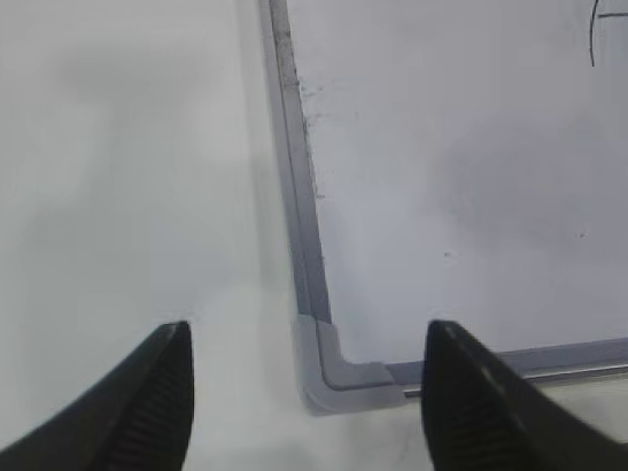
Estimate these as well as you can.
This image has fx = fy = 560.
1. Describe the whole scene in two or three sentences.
A white board with a grey frame and a rounded grey plastic corner lies on a pale, smooth surface. The board has a few small dark specks and a bit of black line near the top right. Two dark, blurry gripper fingers reach in from the bottom of the view.
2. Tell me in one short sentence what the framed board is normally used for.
It is normally used for writing or drawing on with markers that can be wiped off.
3. In this picture, how far from the camera is the spot at (x=349, y=251) in centimetres?
about 30.2 cm
4. Depth to the spot at (x=249, y=99), please. Use centimetres.
about 34.0 cm
5. From the camera, how far is the large white dry-erase blackboard at pixel (x=468, y=186) in centimetres?
about 32.0 cm
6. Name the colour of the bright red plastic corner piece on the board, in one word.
Grey
7. If I'm looking through this camera, how far away is the spot at (x=255, y=446) in centimetres?
about 26.9 cm
